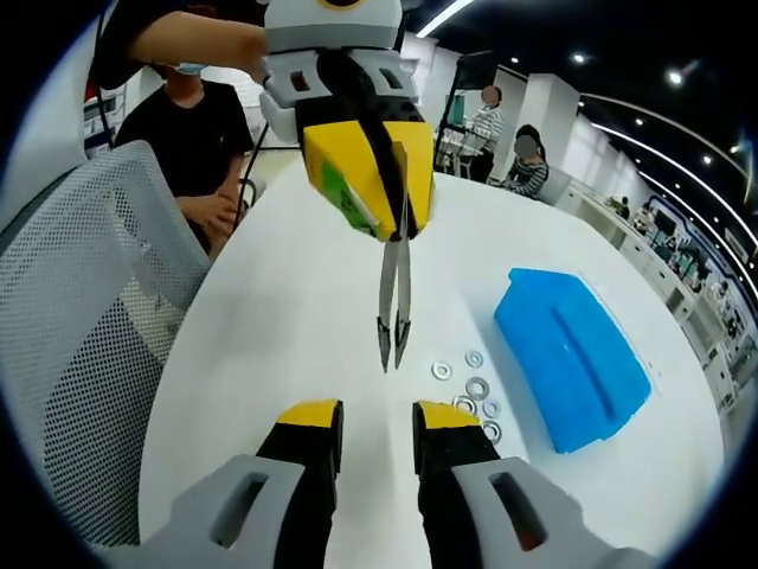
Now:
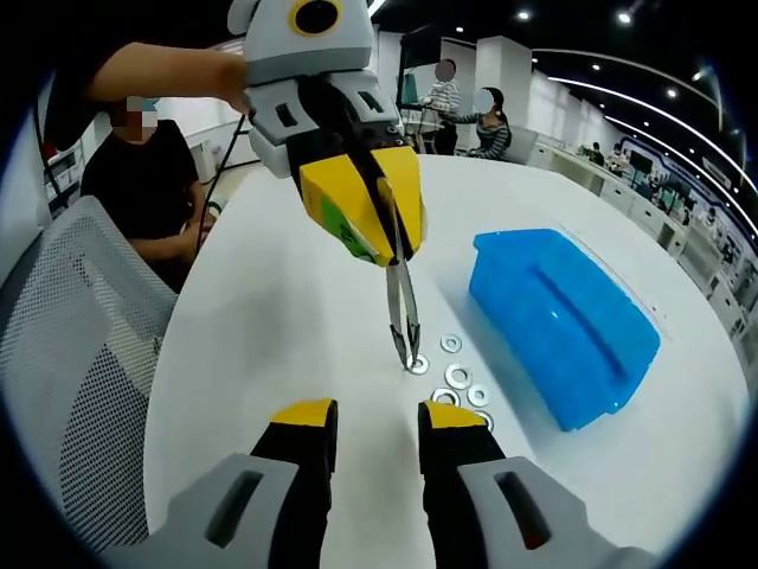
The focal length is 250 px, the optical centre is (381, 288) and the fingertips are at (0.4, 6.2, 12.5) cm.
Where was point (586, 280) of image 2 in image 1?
[595, 326]
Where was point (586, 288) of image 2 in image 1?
[594, 333]
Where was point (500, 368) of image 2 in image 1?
[512, 388]
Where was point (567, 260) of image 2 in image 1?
[582, 305]
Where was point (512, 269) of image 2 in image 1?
[535, 305]
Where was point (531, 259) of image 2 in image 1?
[551, 298]
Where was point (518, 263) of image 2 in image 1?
[540, 300]
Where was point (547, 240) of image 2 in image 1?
[568, 284]
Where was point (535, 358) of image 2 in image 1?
[543, 385]
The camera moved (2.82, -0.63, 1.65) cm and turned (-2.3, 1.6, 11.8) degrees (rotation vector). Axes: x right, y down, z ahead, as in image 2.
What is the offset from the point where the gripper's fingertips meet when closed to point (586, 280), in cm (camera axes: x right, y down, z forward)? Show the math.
In image 1: (595, 326)
Lens distortion: too large to triangulate
Depth: about 18.4 cm
Right of the camera: about 20.1 cm
Down from the camera: about -0.8 cm
From the fingertips = (right, down, depth) - fingertips = (20.1, -0.8, 18.4) - (0.4, 6.2, 12.5) = (19.7, -7.0, 5.9) cm
Would the fingertips close on that exact spot? no
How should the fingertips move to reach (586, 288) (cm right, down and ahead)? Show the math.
In image 1: (594, 333)
Lens distortion: too large to triangulate
Depth: about 18.4 cm
Right of the camera: about 20.1 cm
Down from the camera: about 0.0 cm
From the fingertips = (right, down, depth) - fingertips = (20.1, 0.0, 18.4) - (0.4, 6.2, 12.5) = (19.7, -6.2, 5.9) cm
Would the fingertips close on that exact spot? no
